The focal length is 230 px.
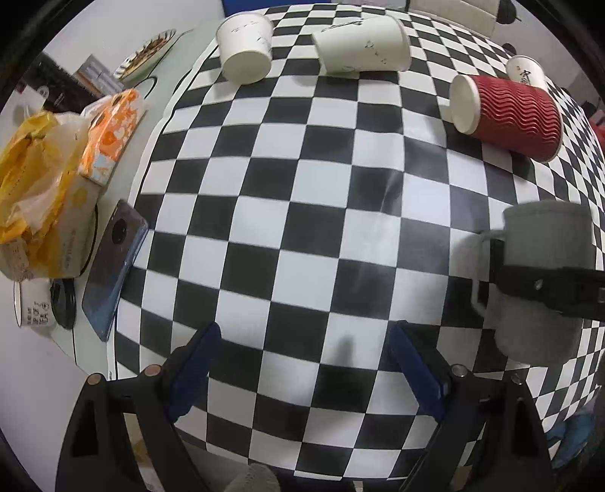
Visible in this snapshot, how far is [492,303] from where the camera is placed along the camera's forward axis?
0.153 meters

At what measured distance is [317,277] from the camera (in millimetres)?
174

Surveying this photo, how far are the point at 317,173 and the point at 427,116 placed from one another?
13.9cm

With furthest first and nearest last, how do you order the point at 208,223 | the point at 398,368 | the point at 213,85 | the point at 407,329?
1. the point at 213,85
2. the point at 208,223
3. the point at 398,368
4. the point at 407,329

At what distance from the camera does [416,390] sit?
7.6 centimetres

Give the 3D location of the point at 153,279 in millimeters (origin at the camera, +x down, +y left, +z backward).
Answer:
(22, 146, -190)

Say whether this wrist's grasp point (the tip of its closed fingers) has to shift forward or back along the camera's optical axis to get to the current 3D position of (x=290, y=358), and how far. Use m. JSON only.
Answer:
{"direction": "forward", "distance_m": 0.036}

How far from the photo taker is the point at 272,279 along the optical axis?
0.177 meters

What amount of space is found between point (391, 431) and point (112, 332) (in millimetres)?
304

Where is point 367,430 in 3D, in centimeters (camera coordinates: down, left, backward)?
(14.6, -5.3, -15.0)

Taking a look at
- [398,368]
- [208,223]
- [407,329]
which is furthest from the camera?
[208,223]

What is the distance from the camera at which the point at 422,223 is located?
0.171 m

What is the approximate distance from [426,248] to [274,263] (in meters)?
0.121

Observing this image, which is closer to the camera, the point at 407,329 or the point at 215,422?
the point at 407,329

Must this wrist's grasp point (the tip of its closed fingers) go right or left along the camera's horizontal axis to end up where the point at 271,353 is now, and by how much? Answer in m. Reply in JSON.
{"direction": "left", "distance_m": 0.026}

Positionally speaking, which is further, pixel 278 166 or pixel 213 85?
pixel 213 85

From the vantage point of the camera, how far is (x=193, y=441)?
0.163 m

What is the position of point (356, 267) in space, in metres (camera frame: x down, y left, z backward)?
(0.008, -0.039, -0.172)

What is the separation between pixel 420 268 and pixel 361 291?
5.1cm

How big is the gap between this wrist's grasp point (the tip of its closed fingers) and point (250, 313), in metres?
0.062

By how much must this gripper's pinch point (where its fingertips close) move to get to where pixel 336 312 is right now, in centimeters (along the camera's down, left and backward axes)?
(0.6, -2.4, -3.8)

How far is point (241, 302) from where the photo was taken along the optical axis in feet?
0.582

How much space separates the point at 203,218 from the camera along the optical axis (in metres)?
0.192

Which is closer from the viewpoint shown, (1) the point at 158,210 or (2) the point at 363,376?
(2) the point at 363,376

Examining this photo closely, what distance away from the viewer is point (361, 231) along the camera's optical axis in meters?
0.175

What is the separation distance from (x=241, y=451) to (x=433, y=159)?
32.6 cm

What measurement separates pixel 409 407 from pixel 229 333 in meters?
0.163
